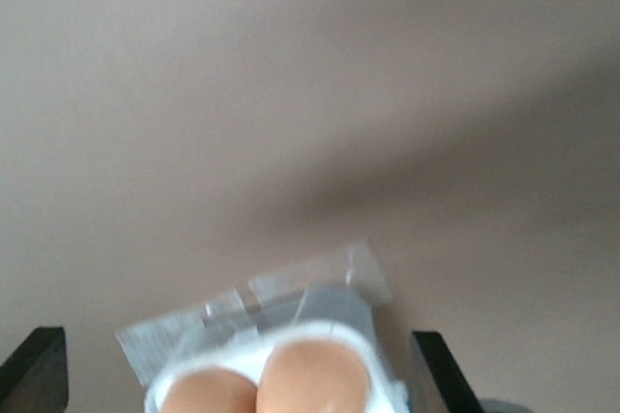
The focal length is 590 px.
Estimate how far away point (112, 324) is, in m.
0.279
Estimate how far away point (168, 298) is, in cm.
27.0
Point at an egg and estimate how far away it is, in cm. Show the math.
Position in the image: (313, 389)
Edge pixels: (257, 406), (365, 406)
Size in pixels = 365 - 257 = 108 px
Real size ~ 4.1 cm
Distance from the camera = focal length * real size / size in pixels = 590 * 4.1 / 108 = 22.4 cm
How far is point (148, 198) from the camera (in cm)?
25.7
